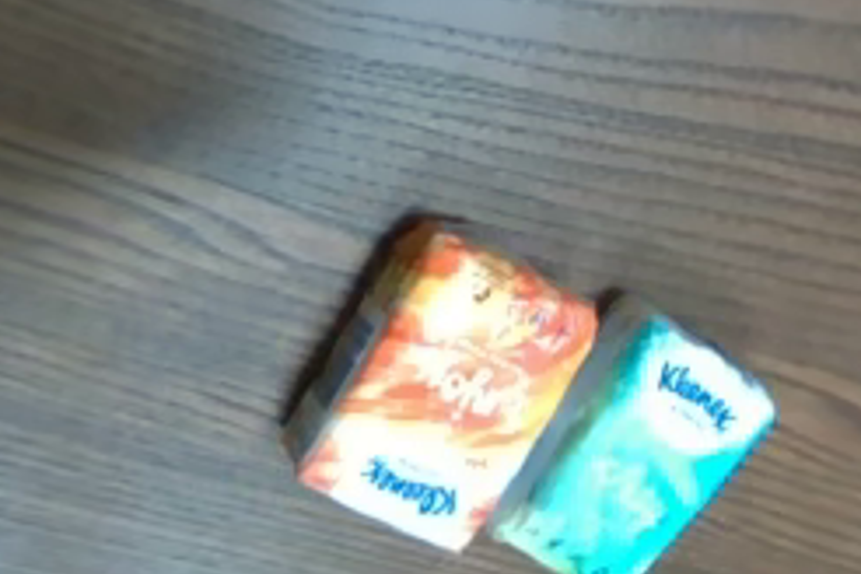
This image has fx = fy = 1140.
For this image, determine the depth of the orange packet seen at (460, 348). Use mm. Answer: 284
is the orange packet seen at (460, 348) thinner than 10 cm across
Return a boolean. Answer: true
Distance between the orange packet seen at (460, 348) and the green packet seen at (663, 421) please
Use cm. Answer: 6.0
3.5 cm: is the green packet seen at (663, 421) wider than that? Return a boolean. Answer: true
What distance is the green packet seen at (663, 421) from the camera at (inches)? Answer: 11.7
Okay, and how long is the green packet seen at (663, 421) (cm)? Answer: 7.4
